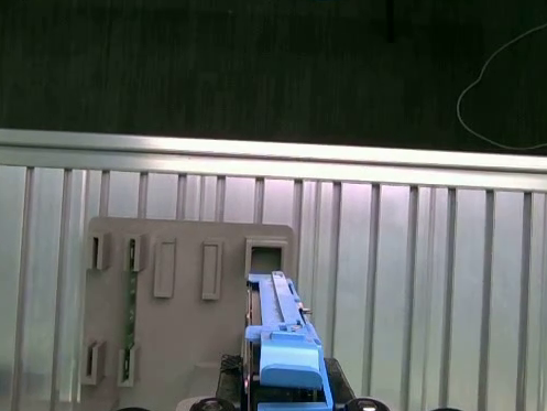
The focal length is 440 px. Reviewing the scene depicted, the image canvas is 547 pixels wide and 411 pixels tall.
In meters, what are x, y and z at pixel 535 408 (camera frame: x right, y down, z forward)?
(0.269, 0.208, 0.463)

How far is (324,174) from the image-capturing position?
0.451 meters

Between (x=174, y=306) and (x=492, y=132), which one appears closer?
(x=174, y=306)

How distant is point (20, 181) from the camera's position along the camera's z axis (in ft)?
1.419

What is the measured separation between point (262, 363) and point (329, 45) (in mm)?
1276

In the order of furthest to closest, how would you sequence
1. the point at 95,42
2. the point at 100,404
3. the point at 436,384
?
the point at 95,42 → the point at 436,384 → the point at 100,404

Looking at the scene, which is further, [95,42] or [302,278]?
[95,42]

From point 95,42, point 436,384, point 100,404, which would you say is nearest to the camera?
point 100,404

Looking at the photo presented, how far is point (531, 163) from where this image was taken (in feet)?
1.506

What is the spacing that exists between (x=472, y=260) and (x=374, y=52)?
976 mm

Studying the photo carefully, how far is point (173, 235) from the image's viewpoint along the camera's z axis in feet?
1.421

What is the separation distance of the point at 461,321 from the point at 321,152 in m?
0.225

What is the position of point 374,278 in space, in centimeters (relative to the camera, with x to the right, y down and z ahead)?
(10.3, 7.4, 45.4)

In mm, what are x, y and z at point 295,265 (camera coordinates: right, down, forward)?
(22, 60, 449)

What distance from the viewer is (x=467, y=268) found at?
18.04 inches

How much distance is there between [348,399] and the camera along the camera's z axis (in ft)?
0.391

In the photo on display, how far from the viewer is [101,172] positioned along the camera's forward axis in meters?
0.438

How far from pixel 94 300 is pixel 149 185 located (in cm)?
12.7

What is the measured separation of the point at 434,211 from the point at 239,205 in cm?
20.1

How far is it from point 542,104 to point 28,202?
1408mm

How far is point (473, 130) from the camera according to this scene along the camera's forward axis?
130.6 centimetres

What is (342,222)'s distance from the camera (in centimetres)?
45.2

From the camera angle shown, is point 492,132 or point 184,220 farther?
point 492,132
